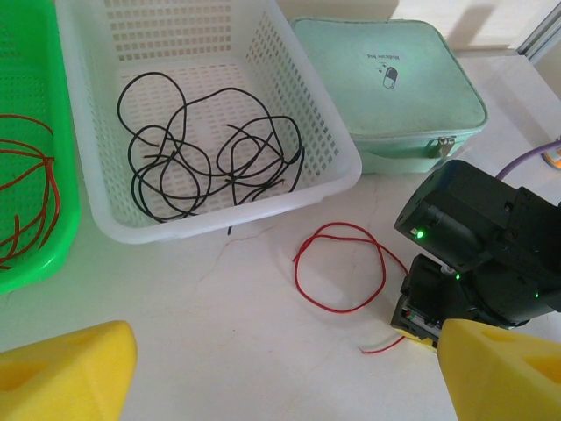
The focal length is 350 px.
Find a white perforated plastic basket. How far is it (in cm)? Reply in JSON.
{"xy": [326, 118], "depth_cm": 39.1}
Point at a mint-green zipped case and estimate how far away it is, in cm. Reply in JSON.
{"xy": [387, 88], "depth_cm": 45.7}
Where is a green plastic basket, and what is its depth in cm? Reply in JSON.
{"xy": [66, 180], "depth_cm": 30.1}
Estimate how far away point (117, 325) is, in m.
0.087
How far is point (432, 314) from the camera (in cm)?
31.0
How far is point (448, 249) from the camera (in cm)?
24.7
